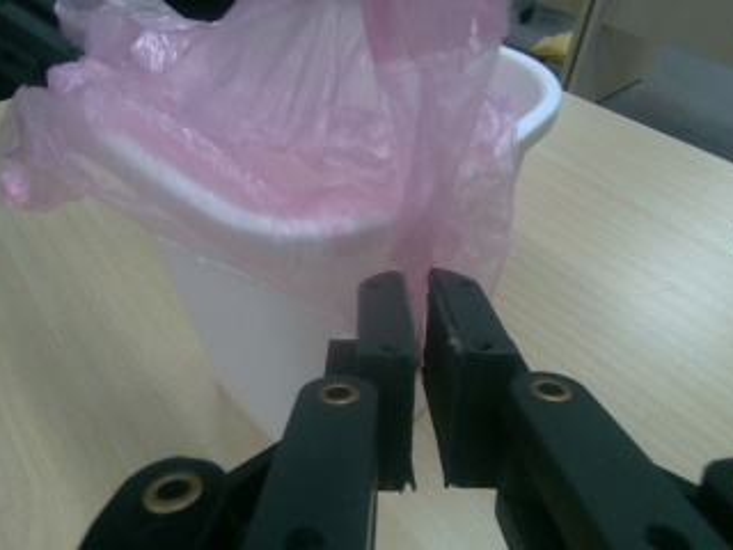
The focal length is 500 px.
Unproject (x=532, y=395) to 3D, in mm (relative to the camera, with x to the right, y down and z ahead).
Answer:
(23, 17, 68)

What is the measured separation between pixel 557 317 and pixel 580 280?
0.038m

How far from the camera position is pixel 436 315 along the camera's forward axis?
0.090m

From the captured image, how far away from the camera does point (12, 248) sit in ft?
1.070

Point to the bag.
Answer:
(262, 104)

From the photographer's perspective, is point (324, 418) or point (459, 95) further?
point (459, 95)

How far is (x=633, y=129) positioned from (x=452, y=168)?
16.62 inches

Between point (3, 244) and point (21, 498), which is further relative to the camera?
point (3, 244)

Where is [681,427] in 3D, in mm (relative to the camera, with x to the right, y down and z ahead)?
(158, 77, 248)

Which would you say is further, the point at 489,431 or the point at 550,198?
the point at 550,198

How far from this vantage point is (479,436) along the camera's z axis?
3.05 inches

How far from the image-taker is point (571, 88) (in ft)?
5.126

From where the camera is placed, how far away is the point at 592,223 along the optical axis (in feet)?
1.171

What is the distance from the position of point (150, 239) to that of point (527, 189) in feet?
0.912

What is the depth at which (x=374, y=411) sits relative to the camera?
65mm

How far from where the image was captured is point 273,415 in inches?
8.67

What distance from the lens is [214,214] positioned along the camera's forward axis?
0.106 meters

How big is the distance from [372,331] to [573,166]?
0.379 m
